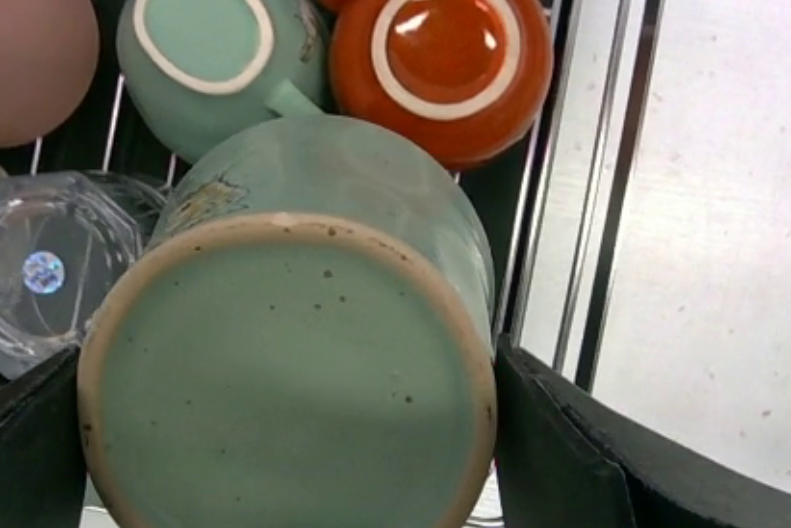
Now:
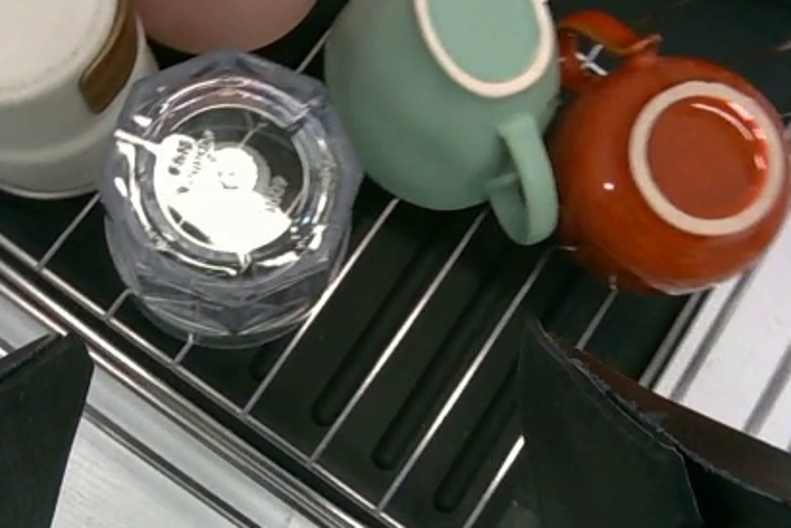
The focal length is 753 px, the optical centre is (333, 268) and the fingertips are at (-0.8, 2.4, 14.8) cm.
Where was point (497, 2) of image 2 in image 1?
[208, 8]
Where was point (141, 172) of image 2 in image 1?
out of view
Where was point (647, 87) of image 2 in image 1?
[373, 6]
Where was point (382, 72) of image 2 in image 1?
[154, 100]
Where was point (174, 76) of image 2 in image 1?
out of view
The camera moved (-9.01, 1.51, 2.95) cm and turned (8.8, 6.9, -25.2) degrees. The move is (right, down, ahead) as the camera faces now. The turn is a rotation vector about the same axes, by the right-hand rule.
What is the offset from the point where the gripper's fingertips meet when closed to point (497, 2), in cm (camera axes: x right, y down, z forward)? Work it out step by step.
In image 1: (208, 8)
Lens distortion: small
Without the rotation = (208, 8) rotated by (-8.8, -6.9, 25.2) degrees = (219, 79)
Disparity in x = 219 − 497 = -278 px
Pixels from centre = 219 − 333 = -114 px
Depth = (focal length × move right − pixels from centre × move ahead) / disparity = (753 × (-9.01) − (-114) × 2.95) / (-278) = (-6784.53 − (-336.3)) / (-278) = -6448.23 / (-278) = 23.2 cm
Right of the camera = (x − centre x) × depth / focal length = (497 − 333) × 23.2 / 753 = 5.1 cm
Down from the camera = (y − centre y) × depth / focal length = (2 − 268) × 23.2 / 753 = -8.2 cm
From the fingertips = (right, down, depth) − fingertips = (5.1, -8.2, 23.2) − (-0.8, 2.4, 14.8) = (5.9, -10.6, 8.4) cm
Would closing now pinch that exact spot? no
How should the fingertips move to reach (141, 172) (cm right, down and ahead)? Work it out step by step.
In image 1: out of view, so can't triangulate
Estimated depth ≈ 18.9 cm
Right of the camera = (x − centre x) × depth / focal length = (141 − 333) × 18.9 / 753 = -4.8 cm
Down from the camera = (y − centre y) × depth / focal length = (172 − 268) × 18.9 / 753 = -2.4 cm
From the fingertips = (right, down, depth) − fingertips = (-4.8, -2.4, 18.9) − (-0.8, 2.4, 14.8) = (-4.0, -4.8, 4.1) cm
Would closing now pinch that exact spot? no
